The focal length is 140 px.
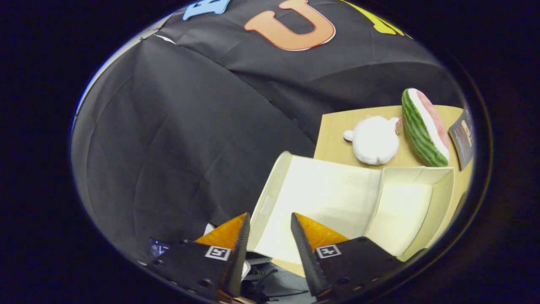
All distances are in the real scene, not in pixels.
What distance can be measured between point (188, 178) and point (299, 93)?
77.3cm

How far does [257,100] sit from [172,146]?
0.530 m

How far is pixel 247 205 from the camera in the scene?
33.02 inches

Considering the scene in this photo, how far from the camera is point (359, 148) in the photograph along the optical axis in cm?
34.0

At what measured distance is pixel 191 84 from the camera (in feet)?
1.629

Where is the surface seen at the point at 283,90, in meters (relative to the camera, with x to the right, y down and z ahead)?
(0.052, -0.383, 0.641)

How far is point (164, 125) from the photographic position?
0.484 metres

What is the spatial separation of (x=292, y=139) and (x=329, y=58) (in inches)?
24.16

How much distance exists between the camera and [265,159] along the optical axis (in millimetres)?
817

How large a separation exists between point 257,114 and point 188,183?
0.579 metres

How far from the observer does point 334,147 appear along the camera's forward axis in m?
0.500

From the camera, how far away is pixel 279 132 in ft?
2.692

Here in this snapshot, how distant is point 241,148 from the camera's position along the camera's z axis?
2.391 ft

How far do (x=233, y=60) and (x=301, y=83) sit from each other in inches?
14.95

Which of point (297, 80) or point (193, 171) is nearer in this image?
point (297, 80)

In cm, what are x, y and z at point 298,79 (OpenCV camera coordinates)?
(11.7, -40.1, 53.5)

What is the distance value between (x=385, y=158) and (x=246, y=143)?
2.137 feet

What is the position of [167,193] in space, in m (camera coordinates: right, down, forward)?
(-0.590, 0.249, 0.546)

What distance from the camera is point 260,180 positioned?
83.5cm

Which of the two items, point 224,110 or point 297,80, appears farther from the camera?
point 224,110
